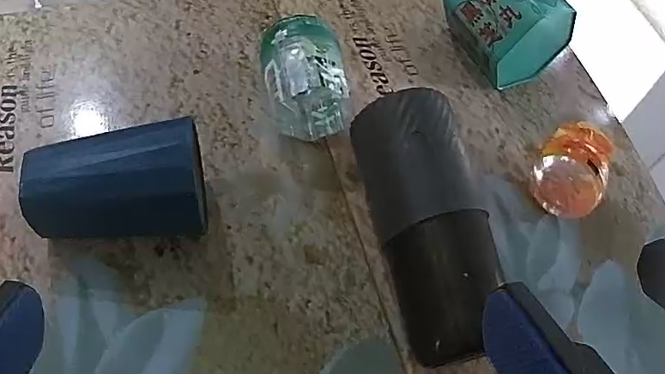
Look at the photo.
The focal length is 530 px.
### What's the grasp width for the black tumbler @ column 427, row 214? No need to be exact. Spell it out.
sixty-six millimetres

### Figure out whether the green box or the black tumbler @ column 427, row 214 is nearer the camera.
the black tumbler

